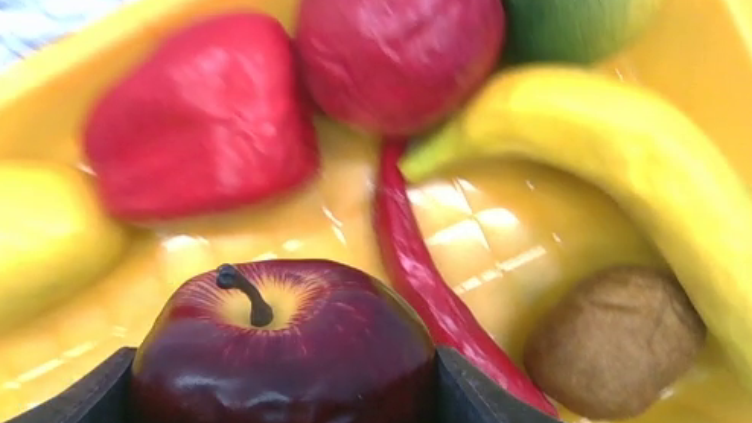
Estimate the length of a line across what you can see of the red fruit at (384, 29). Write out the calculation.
Real span ~ 6.9 cm
Opposite edges: (299, 46), (502, 7)
Apparent span = sqrt((502 - 299)**2 + (46 - 7)**2) = 207 px
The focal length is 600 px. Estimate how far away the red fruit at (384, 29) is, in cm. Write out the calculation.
Depth = focal length * real span / apparent span = 600 * 6.9 / 207 = 20.0 cm
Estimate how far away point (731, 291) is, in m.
0.20
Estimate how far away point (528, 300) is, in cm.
26.2
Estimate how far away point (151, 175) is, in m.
0.21
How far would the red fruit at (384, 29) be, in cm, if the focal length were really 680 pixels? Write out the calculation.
Depth = focal length * real span / apparent span = 680 * 6.9 / 207 = 22.7 cm
